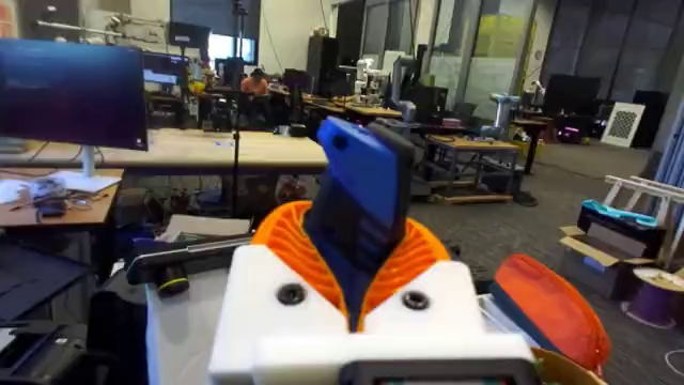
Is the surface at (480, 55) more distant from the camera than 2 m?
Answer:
Yes
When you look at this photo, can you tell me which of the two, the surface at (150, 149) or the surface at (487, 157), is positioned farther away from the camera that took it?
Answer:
The surface at (487, 157)
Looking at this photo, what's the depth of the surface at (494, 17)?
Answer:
Approx. 5.42 m
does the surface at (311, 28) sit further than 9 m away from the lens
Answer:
No
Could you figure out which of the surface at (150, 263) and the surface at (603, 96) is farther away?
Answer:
The surface at (603, 96)
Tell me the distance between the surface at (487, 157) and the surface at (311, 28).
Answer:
Approx. 3.16 m
